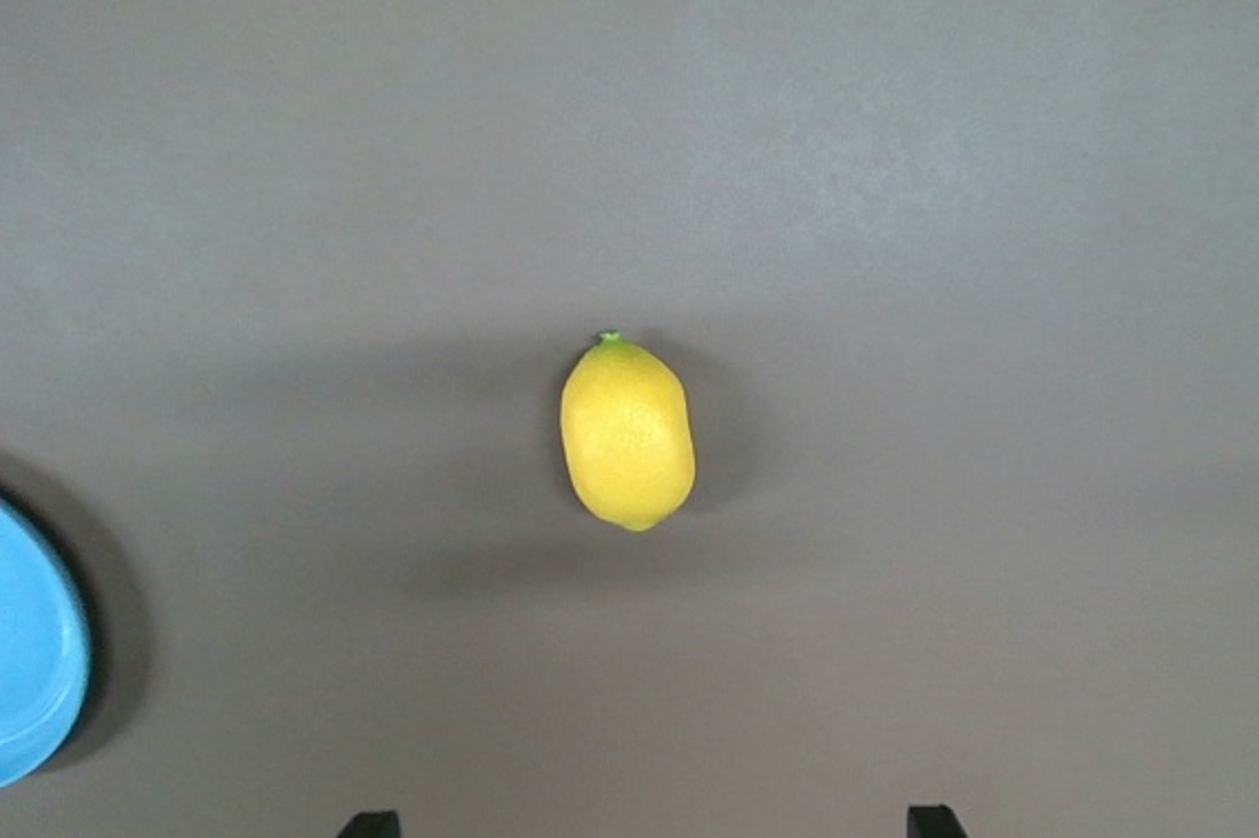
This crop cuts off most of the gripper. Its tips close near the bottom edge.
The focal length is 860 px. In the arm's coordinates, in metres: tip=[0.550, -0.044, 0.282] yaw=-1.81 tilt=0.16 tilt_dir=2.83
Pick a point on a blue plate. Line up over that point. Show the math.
Blue plate: pixel (47, 646)
Spot straight below the gripper: (690, 491)
Error right in the image ≈ -0.344 m
Error up in the image ≈ -0.089 m
Image right, in the arm's axes = (cos(yaw), sin(yaw)) = (cos(-1.81), sin(-1.81)) = (-0.237, -0.972)
Image up, in the arm's axes = (-sin(yaw), cos(yaw)) = (0.972, -0.237)
Move = error right × image right + error up × image up = -0.344 × (-0.237, -0.972) + (-0.089) × (0.972, -0.237) = (-0.005, 0.355) m
Goal = tip + move = (0.550, -0.044) + (-0.005, 0.355) = (0.545, 0.311) m
Distance to move = √((-0.005)² + 0.355²) = 0.355 m
Lined up before moving (within 0.02 m)? 0.355 ≥ 0.02, so no
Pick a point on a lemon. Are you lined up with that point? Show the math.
Lemon: pixel (627, 436)
Spot straight below the gripper: (690, 491)
Error right in the image ≈ -0.027 m
Error up in the image ≈ 0.030 m
Image right, in the arm's axes = (cos(yaw), sin(yaw)) = (cos(-1.81), sin(-1.81)) = (-0.237, -0.972)
Image up, in the arm's axes = (-sin(yaw), cos(yaw)) = (0.972, -0.237)
Move = error right × image right + error up × image up = -0.027 × (-0.237, -0.972) + 0.030 × (0.972, -0.237) = (0.036, 0.019) m
Goal = tip + move = (0.550, -0.044) + (0.036, 0.019) = (0.586, -0.025) m
Distance to move = √(0.036² + 0.019²) = 0.041 m
Lined up (within 0.02 m)? 0.041 ≥ 0.02, so no
